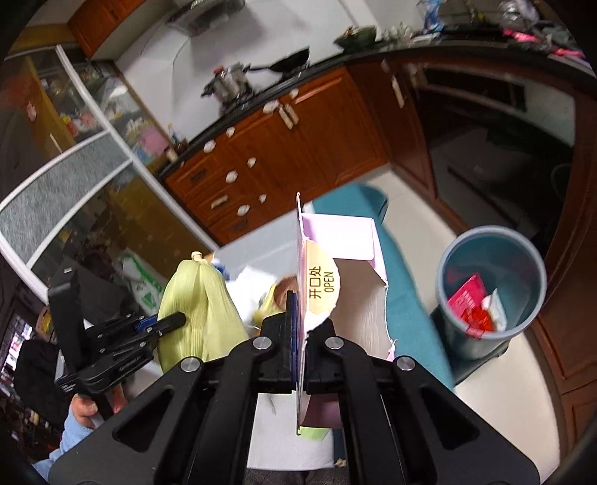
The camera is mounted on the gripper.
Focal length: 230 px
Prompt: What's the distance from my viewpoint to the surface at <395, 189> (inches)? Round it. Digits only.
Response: 48

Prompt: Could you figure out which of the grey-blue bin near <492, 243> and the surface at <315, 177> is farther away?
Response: surface at <315, 177>

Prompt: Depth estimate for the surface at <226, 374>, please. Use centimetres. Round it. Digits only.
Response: 6

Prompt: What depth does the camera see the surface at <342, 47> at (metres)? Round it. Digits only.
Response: 1.02

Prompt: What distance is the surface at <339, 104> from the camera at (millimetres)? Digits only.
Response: 1048

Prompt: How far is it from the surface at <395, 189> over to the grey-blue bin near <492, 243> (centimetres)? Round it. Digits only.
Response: 95

